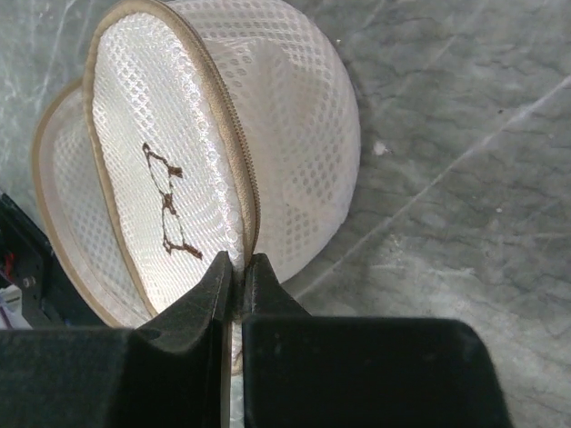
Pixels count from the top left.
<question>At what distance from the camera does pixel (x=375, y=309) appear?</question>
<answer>202 mm</answer>
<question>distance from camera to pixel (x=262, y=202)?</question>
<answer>145 mm</answer>
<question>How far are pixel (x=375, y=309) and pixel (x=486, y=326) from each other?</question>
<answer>50 mm</answer>
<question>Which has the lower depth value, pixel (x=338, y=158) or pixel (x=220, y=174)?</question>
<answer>Pixel (x=220, y=174)</answer>
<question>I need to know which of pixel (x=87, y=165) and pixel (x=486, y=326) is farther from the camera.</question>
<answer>Pixel (x=87, y=165)</answer>
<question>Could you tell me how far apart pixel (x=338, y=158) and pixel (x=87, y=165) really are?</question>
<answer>137 mm</answer>
